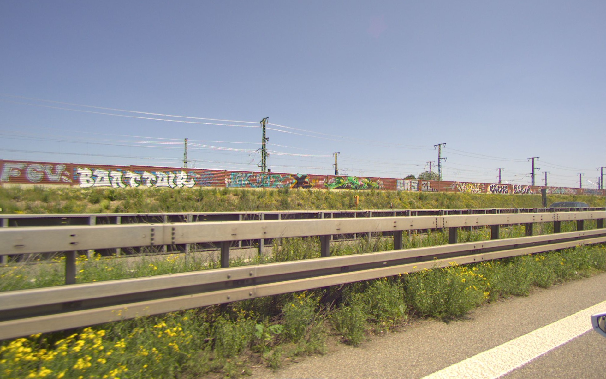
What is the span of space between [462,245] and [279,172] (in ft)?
122

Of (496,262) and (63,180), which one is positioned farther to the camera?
(63,180)

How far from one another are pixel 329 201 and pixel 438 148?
4415 centimetres

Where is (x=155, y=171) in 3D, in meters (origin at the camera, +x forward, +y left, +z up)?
(33.81, 16.28, 2.12)

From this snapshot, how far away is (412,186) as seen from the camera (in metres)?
54.4

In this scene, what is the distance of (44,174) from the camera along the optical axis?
95.5ft

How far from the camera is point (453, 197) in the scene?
5357cm

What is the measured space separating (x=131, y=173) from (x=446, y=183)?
52489 mm

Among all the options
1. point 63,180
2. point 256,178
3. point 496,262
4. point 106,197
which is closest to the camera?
point 496,262

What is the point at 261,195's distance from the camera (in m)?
37.0

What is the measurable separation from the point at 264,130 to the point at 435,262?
47.8 m

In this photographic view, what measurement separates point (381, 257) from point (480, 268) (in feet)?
6.23

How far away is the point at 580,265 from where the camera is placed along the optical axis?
6290 millimetres

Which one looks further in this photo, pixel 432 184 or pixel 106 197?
pixel 432 184

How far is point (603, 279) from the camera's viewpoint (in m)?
5.52

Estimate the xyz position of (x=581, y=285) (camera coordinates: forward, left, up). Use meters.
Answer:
(5.13, -4.56, -1.48)

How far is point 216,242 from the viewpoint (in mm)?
3232

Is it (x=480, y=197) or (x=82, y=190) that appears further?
(x=480, y=197)

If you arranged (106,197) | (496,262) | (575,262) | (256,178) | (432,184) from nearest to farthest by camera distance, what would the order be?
1. (496,262)
2. (575,262)
3. (106,197)
4. (256,178)
5. (432,184)

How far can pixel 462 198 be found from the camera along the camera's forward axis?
53990 millimetres

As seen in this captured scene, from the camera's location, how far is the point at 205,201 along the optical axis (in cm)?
3251

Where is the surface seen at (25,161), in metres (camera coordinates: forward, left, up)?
(28.33, 25.55, 2.67)

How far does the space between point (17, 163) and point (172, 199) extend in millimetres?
13405
